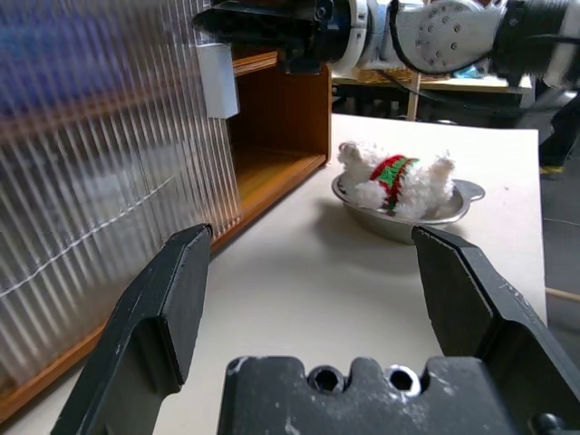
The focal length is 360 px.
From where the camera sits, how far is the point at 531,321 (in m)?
0.067

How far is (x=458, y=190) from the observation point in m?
0.347

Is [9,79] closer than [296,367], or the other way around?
[296,367]

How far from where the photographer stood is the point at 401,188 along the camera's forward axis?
345mm

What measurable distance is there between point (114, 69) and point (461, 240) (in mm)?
220

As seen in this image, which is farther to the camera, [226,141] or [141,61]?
[226,141]

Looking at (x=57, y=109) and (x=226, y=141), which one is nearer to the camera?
(x=57, y=109)

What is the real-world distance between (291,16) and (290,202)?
22.4 cm

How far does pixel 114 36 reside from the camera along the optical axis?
21.1 centimetres

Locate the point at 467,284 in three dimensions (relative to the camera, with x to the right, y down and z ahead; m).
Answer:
(0.039, 0.014, 0.078)

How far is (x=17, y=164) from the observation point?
0.183 meters

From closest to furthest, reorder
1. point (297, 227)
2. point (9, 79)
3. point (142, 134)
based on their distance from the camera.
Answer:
point (9, 79)
point (142, 134)
point (297, 227)

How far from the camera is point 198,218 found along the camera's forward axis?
302 millimetres

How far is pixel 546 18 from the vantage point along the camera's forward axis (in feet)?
0.799

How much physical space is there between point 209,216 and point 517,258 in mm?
285

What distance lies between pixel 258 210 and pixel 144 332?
32.6cm

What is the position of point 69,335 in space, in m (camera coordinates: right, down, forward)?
(-0.142, 0.075, 0.225)

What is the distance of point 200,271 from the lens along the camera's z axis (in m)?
0.095

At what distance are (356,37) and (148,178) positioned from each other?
196 mm

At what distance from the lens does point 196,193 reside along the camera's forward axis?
0.294 meters

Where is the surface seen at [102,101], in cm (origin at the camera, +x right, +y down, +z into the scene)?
(-11.4, -7.2, 21.3)

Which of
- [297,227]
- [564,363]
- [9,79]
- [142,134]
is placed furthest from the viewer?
[297,227]

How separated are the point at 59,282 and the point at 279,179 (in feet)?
0.916
